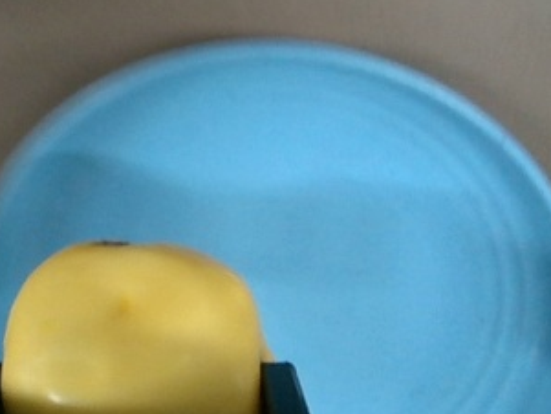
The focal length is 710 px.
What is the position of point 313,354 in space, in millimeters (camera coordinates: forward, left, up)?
(254, -12, -50)

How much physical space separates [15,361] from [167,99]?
4.24 inches

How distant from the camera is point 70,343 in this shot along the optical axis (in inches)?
5.10

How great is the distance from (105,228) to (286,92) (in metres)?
0.077

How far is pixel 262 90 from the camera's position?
0.714 ft

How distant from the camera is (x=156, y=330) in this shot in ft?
0.432

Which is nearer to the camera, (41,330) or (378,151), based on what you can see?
(41,330)

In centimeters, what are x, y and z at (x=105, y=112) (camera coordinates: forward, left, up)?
(21.7, 5.4, 3.0)

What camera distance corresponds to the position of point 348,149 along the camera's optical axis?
225mm

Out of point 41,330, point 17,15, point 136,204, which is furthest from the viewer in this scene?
point 136,204

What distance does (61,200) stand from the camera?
9.08 inches

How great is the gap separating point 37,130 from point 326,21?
10.1cm

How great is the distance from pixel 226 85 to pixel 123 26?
0.037 metres

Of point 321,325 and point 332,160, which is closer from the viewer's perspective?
point 332,160

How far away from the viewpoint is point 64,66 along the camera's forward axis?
0.220m

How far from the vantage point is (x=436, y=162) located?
8.85 inches

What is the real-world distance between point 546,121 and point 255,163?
9.0 cm

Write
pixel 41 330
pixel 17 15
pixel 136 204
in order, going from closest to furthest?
pixel 41 330, pixel 17 15, pixel 136 204

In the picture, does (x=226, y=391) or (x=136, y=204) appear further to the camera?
(x=136, y=204)

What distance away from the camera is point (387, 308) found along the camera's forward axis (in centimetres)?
24.6

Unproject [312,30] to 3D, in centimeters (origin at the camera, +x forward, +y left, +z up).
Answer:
(21.5, -1.1, 5.4)

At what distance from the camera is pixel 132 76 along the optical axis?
0.213 metres

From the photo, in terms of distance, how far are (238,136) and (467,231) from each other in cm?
7.8
